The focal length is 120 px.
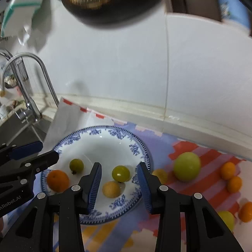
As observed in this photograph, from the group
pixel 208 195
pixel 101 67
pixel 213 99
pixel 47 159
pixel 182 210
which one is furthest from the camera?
pixel 101 67

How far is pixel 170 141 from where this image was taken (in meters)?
0.235

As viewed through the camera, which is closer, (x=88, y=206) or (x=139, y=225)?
(x=88, y=206)

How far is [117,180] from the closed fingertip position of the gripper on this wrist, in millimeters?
65

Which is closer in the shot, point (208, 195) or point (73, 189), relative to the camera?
point (73, 189)

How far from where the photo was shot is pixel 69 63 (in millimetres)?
269

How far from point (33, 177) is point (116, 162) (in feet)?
0.498

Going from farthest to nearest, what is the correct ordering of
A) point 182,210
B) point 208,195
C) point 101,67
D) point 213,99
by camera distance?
point 101,67, point 213,99, point 208,195, point 182,210

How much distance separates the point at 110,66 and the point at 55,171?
0.755ft

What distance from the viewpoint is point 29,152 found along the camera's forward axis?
0.127m

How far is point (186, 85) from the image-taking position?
0.594 ft

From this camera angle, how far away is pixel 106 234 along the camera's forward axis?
11.6 centimetres

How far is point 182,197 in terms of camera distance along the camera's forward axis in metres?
0.067

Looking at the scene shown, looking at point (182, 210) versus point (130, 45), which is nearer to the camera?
point (182, 210)

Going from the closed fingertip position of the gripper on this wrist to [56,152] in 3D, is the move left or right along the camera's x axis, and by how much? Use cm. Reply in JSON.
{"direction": "left", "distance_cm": 7.9}

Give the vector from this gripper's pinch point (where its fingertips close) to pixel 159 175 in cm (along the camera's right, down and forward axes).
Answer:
(5.8, 3.1, 4.2)

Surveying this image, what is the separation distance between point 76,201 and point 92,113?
258mm

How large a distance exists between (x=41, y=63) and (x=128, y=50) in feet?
0.578

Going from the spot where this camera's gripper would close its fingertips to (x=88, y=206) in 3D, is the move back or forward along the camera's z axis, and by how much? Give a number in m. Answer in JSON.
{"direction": "back", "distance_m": 0.066}

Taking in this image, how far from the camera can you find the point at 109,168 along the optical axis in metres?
0.206

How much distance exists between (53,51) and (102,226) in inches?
17.37

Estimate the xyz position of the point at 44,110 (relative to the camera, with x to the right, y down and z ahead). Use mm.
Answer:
(-364, -79, 446)

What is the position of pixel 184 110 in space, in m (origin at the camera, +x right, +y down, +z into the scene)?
(0.114, -0.032, 0.213)

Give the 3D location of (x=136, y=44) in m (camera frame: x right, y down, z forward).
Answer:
(0.020, -0.144, 0.175)

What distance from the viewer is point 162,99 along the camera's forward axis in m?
0.224

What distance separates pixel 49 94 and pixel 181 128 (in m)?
0.499

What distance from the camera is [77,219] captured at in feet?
0.150
